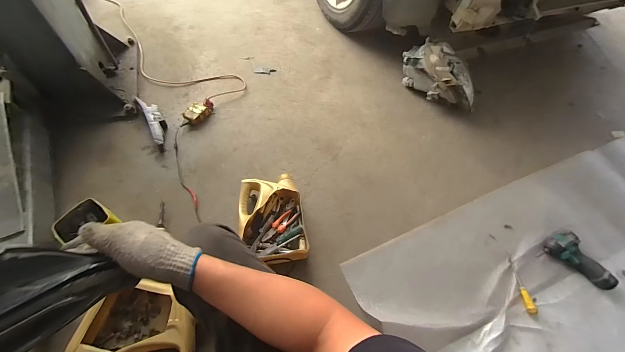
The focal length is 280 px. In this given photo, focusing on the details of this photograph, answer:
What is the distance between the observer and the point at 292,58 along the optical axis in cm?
137.6

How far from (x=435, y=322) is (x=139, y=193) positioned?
1063 millimetres

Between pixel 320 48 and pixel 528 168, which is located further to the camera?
pixel 320 48

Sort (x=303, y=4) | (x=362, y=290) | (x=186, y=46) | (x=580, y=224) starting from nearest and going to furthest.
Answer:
(x=362, y=290)
(x=580, y=224)
(x=186, y=46)
(x=303, y=4)

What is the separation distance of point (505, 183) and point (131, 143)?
1.447 m

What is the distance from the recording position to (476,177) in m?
1.069

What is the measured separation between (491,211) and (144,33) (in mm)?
1741

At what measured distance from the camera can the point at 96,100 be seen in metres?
1.050

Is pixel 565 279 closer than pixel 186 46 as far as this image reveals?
Yes

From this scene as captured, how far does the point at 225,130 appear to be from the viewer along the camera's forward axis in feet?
3.668

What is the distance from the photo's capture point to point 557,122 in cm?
126.8

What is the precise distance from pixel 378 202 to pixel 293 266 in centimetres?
38.0

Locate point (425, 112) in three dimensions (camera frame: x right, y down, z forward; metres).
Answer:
(0.509, -0.284, 1.238)

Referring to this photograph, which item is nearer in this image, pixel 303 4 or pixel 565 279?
pixel 565 279

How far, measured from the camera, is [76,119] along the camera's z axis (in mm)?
1018

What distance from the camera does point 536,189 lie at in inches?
41.55

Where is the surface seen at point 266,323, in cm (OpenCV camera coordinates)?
(-6.0, 19.1, 35.7)

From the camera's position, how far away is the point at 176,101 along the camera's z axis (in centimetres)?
117.7

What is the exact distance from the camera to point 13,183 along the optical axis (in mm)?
776

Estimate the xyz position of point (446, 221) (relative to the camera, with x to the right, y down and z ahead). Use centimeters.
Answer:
(48.5, 16.3, 99.4)

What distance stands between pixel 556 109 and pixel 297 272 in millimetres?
1427

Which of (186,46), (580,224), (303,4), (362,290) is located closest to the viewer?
(362,290)

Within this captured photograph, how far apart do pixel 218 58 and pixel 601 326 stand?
1771mm
